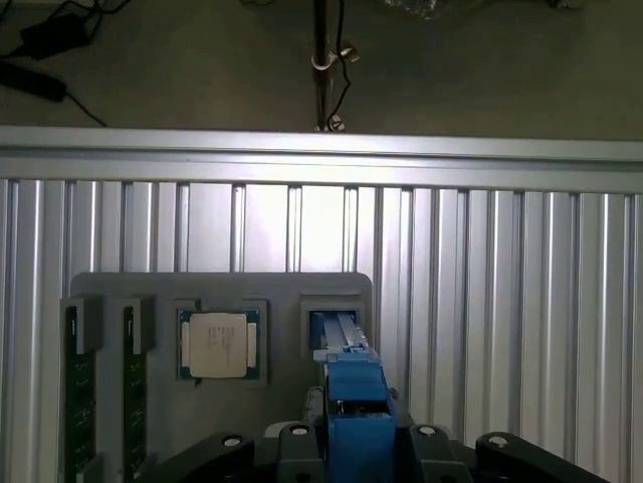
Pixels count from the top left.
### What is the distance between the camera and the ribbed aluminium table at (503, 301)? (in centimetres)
Approximately 27.8 cm

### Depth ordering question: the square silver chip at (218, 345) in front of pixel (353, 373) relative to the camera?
No

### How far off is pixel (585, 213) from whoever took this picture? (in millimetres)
Approximately 281 mm

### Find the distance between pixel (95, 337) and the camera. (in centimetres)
Approximately 25.9 cm

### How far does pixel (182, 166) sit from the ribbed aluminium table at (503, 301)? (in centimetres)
Approximately 24.6 cm

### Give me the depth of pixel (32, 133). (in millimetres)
Approximately 274 mm

